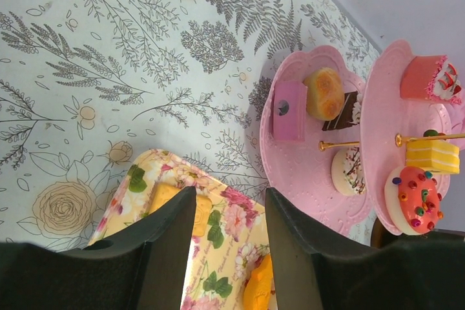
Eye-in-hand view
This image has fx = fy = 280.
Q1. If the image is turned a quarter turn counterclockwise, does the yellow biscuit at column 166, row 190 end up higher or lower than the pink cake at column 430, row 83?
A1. Lower

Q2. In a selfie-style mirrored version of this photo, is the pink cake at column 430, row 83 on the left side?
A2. Yes

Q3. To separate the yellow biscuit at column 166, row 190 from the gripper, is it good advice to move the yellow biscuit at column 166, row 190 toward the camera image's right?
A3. No

